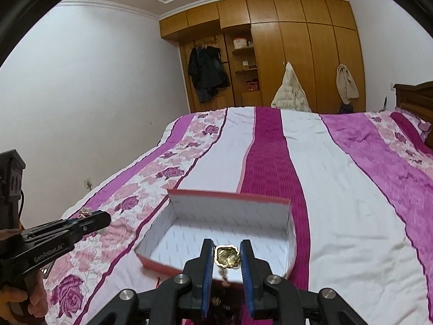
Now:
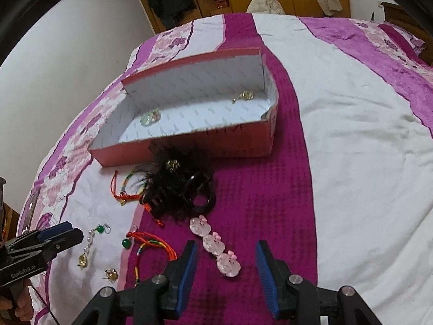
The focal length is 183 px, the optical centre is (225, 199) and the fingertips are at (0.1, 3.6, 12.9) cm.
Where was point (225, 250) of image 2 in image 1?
out of view
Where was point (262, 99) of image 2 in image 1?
[283, 239]
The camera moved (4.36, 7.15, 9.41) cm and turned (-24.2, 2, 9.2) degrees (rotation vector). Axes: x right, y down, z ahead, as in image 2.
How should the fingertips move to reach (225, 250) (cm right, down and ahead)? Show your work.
Match in image 1: out of view, so can't triangulate
Depth by eye ≈ 14.7 cm
Right of the camera ≈ 0.0 cm
Down from the camera ≈ 4.3 cm
From the fingertips = (right, down, depth) − fingertips = (0.0, 4.3, 14.7) − (0.1, 3.6, 12.9) = (-0.1, 0.7, 1.8) cm
Between the fingers? no
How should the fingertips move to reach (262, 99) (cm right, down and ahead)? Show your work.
Match in image 1: (283, 239)
Lens distortion: too large to triangulate
Depth by eye ≈ 25.2 cm
Right of the camera ≈ 5.8 cm
Down from the camera ≈ -15.8 cm
From the fingertips = (right, down, depth) − fingertips = (5.8, -15.8, 25.2) − (0.1, 3.6, 12.9) = (5.7, -19.4, 12.3) cm
Between the fingers? no
